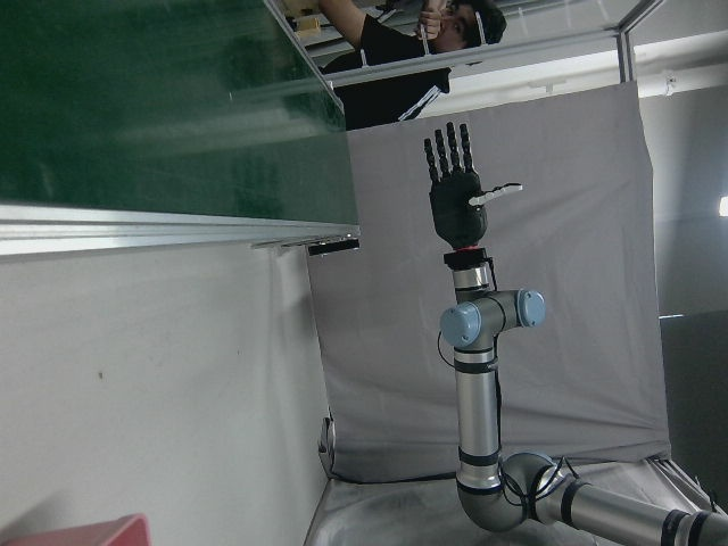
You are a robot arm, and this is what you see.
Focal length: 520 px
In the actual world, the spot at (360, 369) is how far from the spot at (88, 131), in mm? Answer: About 1286 millimetres
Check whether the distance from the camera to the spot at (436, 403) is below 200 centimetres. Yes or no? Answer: Yes
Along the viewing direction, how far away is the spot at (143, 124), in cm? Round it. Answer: About 29 centimetres
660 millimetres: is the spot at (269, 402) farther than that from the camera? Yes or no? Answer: Yes
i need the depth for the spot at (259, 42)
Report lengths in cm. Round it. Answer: About 57 centimetres
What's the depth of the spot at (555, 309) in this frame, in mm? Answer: About 1415 millimetres
